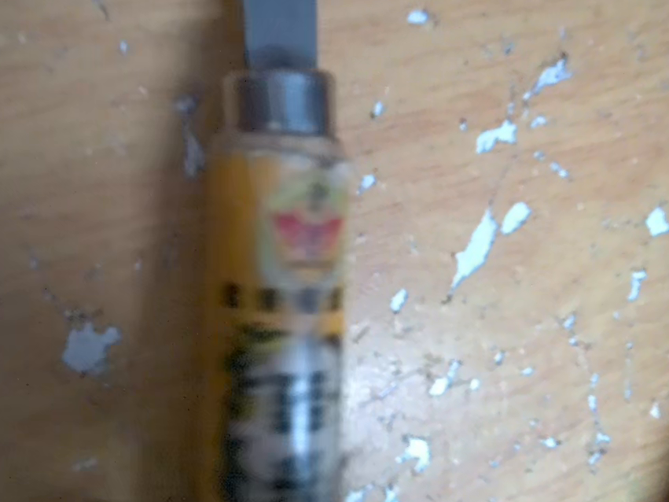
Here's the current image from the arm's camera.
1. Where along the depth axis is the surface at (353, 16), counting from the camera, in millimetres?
91 millimetres.
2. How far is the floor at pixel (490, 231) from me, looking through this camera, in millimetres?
108 millimetres.
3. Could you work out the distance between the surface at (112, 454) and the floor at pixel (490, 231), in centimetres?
8.0 centimetres.
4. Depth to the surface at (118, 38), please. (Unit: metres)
0.077 metres.
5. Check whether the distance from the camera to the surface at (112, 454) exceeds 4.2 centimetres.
Yes.
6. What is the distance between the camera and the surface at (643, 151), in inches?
4.7 inches.
